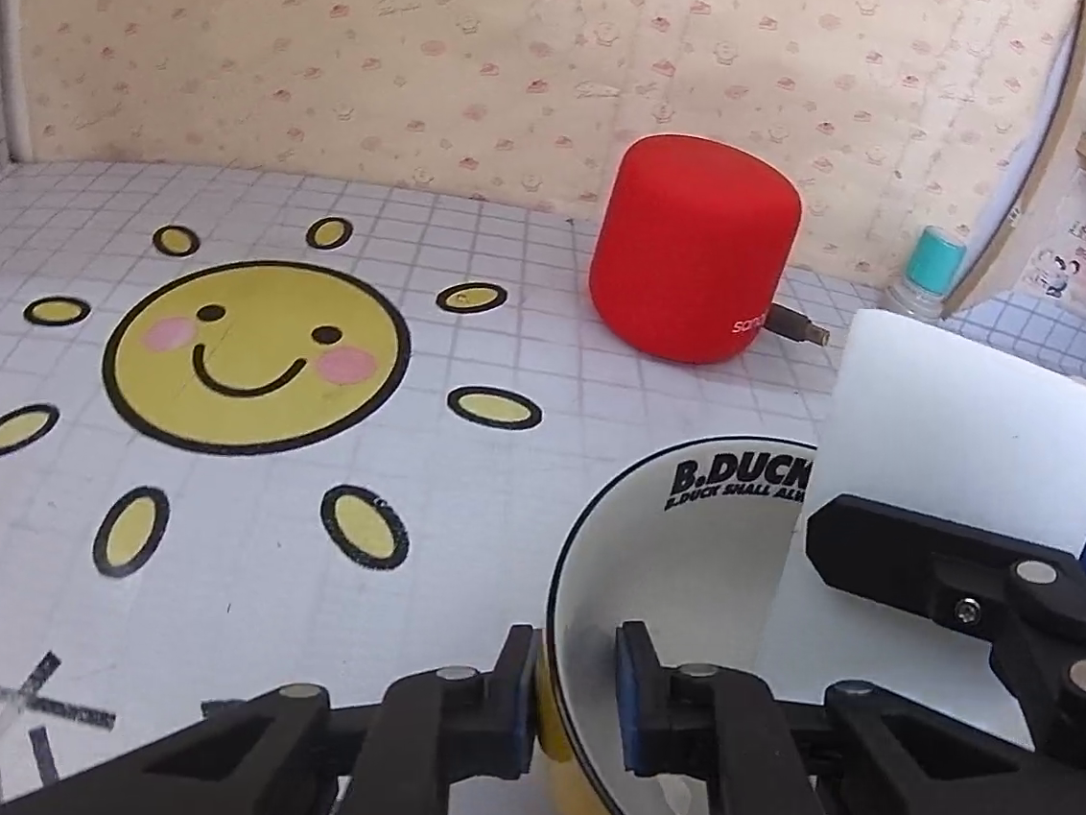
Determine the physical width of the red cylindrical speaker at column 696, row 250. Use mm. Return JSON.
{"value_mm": 76}
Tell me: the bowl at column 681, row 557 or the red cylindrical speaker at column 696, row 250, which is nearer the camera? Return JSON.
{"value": "bowl"}
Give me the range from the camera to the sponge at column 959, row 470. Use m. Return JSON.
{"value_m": 0.122}
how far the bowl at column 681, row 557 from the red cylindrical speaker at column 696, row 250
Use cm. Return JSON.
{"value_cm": 14.8}
